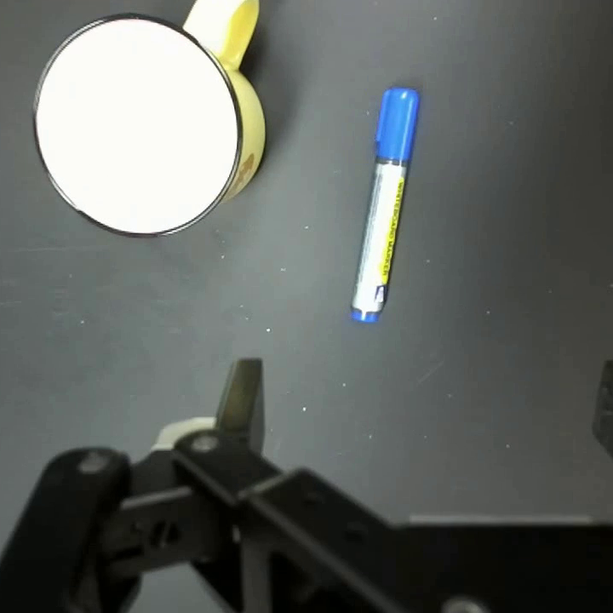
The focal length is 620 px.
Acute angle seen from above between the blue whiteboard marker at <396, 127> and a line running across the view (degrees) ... 84°
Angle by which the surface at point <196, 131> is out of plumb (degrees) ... 89°
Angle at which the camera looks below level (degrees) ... 73°
